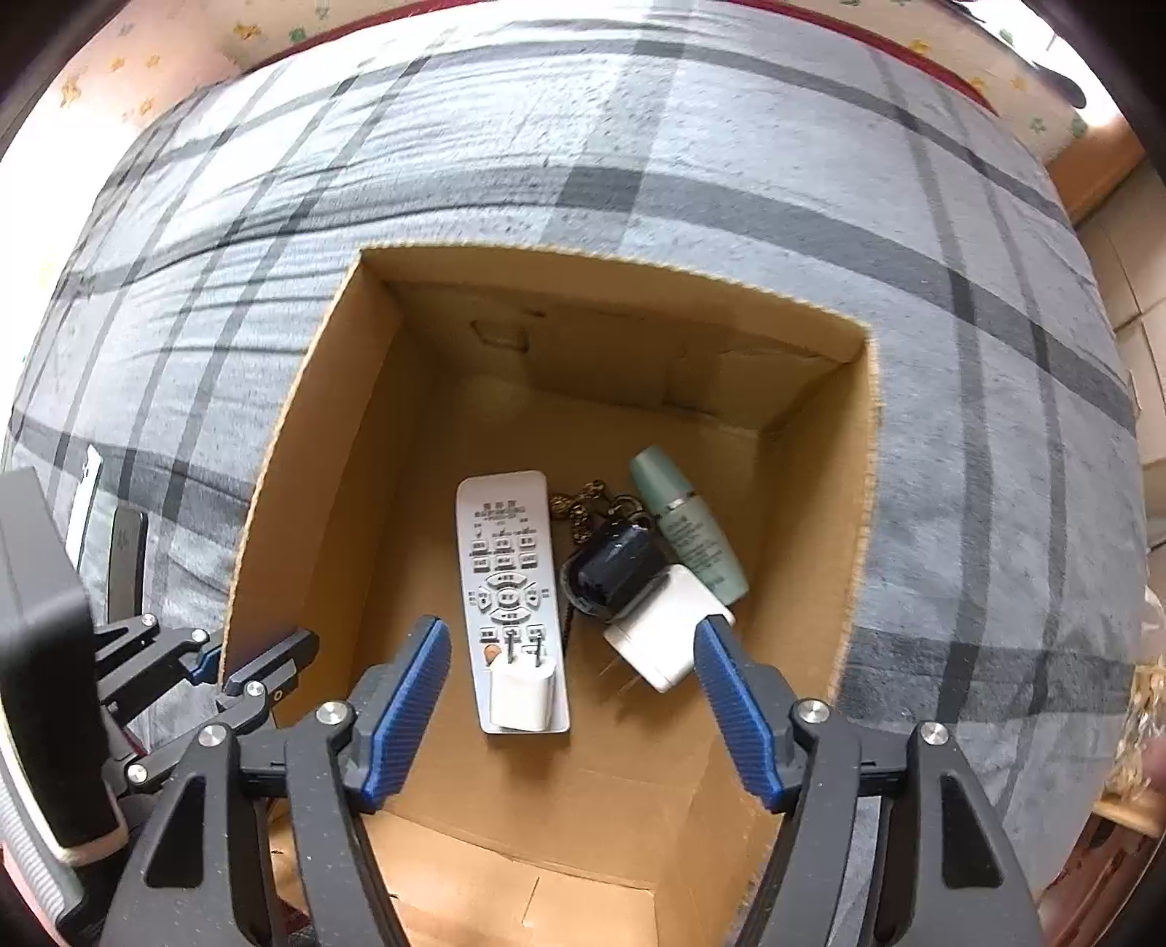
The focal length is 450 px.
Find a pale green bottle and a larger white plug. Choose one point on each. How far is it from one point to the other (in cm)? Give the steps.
Pale green bottle: pixel (685, 521), depth ≈ 21.2 cm
Larger white plug: pixel (667, 634), depth ≈ 20.0 cm
Offset across the image ≈ 5.3 cm
Depth offset = 21.2 - 20.0 = 1.2 cm
Total distance = √(offset across the image² + depth offset²) = √(5.3² + 1.2²) = 5.4 cm
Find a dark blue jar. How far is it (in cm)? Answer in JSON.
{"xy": [608, 572], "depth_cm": 19.5}
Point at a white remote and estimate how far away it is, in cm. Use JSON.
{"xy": [503, 575], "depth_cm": 21.7}
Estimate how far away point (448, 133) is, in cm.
31.4
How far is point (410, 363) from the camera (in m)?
0.224
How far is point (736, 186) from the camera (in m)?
0.269
